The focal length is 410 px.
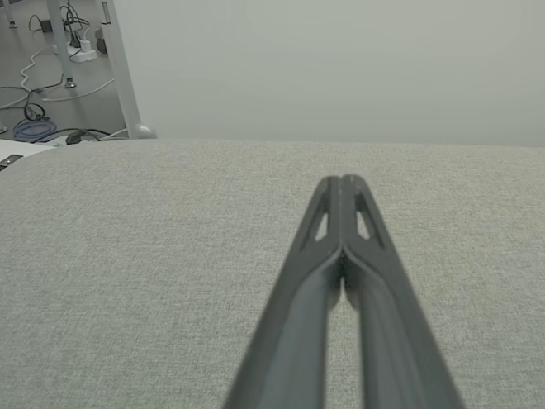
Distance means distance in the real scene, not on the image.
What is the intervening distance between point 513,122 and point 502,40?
151mm

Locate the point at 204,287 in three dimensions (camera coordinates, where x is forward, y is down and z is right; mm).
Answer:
(289, 56, -45)

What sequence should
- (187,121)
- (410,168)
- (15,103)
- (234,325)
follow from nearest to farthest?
(234,325) → (410,168) → (187,121) → (15,103)

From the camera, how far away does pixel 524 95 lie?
0.599m

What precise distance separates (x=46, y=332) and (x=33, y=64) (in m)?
1.890

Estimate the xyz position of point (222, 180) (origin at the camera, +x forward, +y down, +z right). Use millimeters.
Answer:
(391, -24, -46)

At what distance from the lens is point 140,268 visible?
30.9 centimetres

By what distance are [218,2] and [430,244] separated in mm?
482

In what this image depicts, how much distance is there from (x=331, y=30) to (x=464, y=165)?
0.313 metres

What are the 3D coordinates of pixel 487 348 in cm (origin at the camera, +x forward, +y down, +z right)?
(23.6, 8.7, 12.9)

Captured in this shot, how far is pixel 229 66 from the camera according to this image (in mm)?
650

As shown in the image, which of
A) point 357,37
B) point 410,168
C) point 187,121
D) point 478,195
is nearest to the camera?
point 478,195

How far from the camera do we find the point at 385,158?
41.5cm

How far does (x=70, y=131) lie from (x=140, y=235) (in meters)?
1.097

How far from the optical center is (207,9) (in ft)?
1.958

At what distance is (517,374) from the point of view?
0.223m

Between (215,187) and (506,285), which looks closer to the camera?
(506,285)

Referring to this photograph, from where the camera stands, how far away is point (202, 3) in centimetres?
59.3

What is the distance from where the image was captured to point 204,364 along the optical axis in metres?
0.247

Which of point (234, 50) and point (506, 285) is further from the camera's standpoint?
point (234, 50)

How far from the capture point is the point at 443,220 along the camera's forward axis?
0.324m

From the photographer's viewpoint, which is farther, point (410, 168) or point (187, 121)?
point (187, 121)

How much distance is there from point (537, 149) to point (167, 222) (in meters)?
0.410
